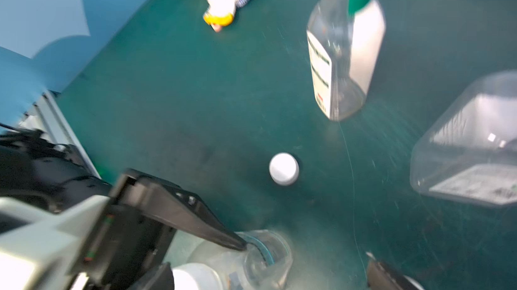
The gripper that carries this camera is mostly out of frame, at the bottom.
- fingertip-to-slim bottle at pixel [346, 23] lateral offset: right: 0.068 m
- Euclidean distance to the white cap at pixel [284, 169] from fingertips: 0.203 m
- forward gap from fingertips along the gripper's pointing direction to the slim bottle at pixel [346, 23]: 0.152 m
